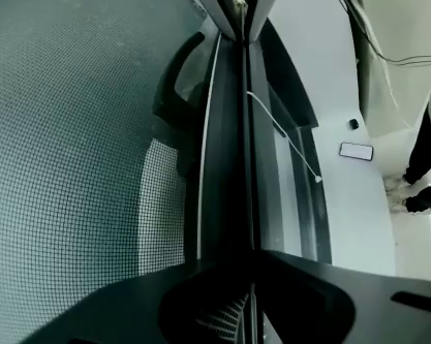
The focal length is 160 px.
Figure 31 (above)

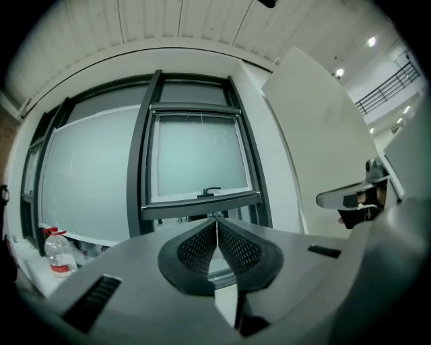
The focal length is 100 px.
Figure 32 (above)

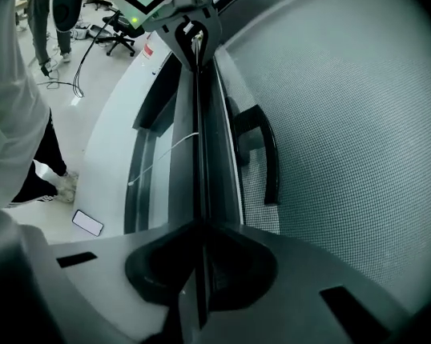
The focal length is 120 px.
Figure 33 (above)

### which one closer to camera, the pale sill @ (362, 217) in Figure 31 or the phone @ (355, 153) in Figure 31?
The pale sill

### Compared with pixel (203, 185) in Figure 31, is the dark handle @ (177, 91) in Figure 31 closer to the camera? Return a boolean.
False

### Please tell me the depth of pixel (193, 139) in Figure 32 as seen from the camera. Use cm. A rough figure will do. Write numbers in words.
Eighty-two centimetres

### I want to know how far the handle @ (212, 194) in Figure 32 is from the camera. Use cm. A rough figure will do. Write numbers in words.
Seventy centimetres

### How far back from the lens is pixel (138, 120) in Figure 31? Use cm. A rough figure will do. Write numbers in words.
Fifteen centimetres

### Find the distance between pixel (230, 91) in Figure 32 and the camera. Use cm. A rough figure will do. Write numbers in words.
One hundred eleven centimetres

